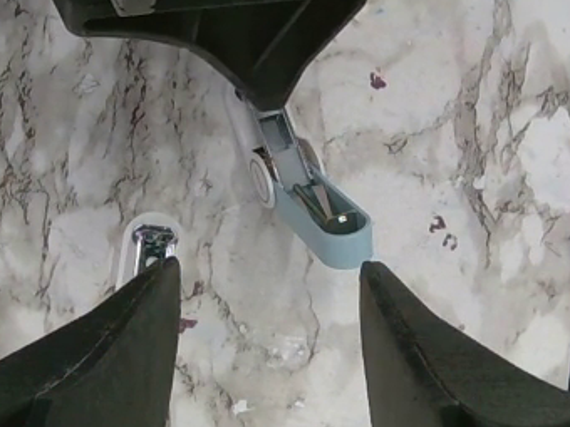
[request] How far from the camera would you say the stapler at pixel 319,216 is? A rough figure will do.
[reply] It's roughly 27 centimetres from the lens.
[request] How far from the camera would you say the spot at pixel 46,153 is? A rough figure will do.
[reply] It's roughly 29 centimetres from the lens.
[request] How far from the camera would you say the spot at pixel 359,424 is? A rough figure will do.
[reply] It's roughly 32 centimetres from the lens.
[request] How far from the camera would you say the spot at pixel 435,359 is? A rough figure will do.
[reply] It's roughly 9 centimetres from the lens.
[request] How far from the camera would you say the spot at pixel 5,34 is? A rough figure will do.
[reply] It's roughly 29 centimetres from the lens.
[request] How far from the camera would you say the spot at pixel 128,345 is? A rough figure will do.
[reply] It's roughly 10 centimetres from the lens.
